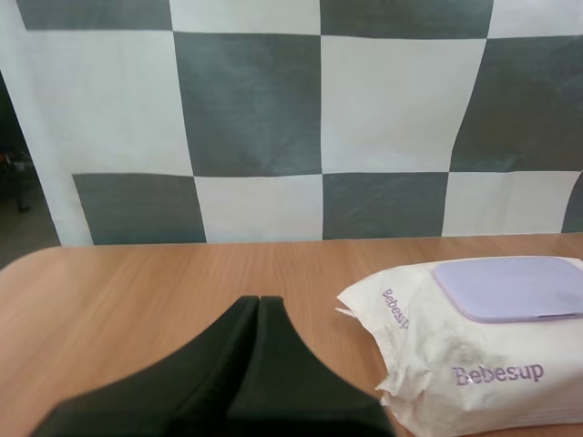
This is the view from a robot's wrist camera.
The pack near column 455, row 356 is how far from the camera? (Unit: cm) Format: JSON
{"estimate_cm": 20.8}
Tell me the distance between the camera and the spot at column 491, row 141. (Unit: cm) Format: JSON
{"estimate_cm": 39.8}
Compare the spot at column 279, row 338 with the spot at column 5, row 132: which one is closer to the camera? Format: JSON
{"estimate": "spot at column 279, row 338"}
